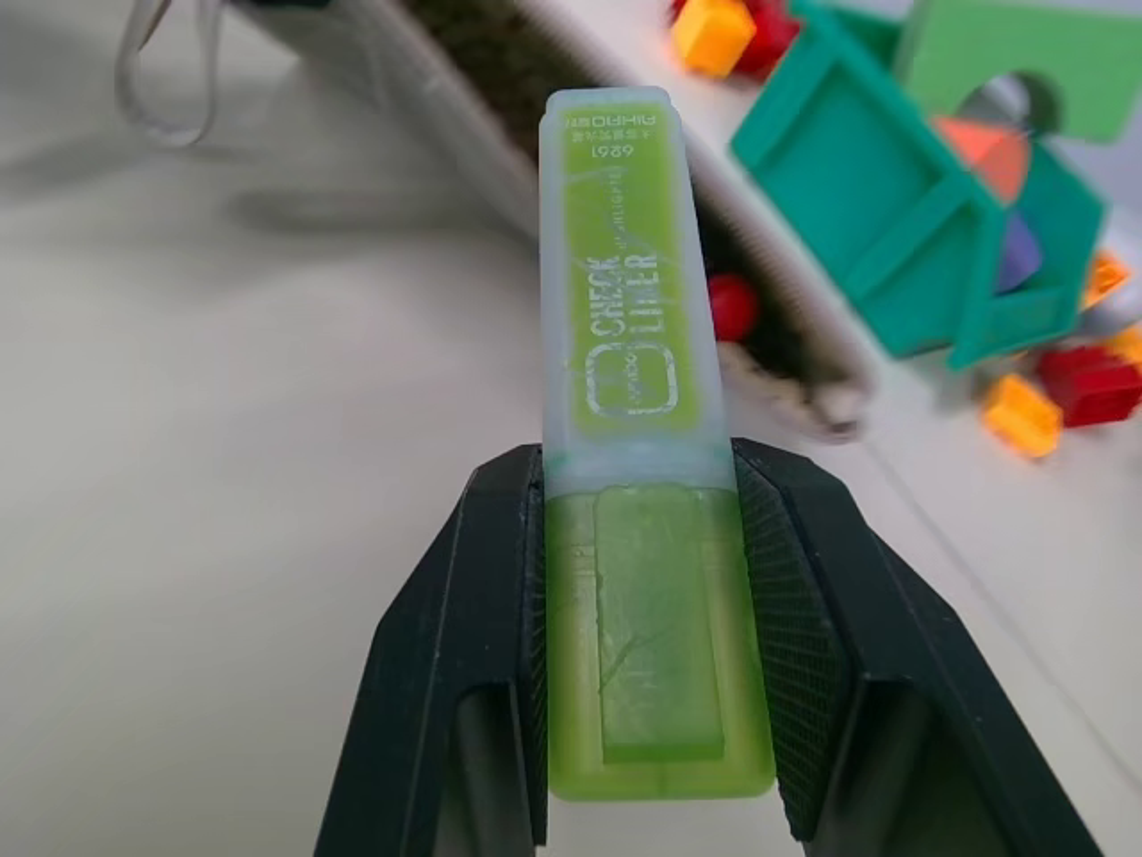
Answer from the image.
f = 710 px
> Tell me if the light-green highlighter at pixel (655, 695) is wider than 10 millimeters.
yes
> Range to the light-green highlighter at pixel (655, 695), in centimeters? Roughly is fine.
7 centimeters
